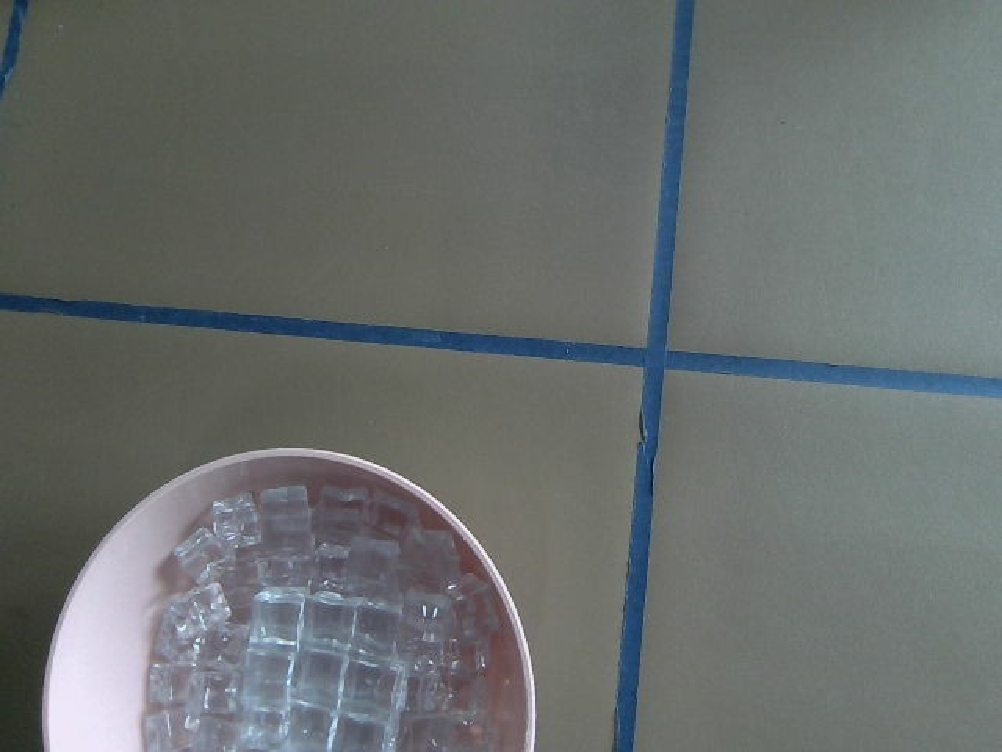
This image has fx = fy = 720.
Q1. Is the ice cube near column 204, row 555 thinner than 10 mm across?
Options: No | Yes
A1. No

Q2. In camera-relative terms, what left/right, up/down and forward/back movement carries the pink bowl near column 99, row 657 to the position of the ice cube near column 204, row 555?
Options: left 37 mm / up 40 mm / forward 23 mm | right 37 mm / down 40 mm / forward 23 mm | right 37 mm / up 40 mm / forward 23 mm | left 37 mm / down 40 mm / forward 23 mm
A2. right 37 mm / up 40 mm / forward 23 mm

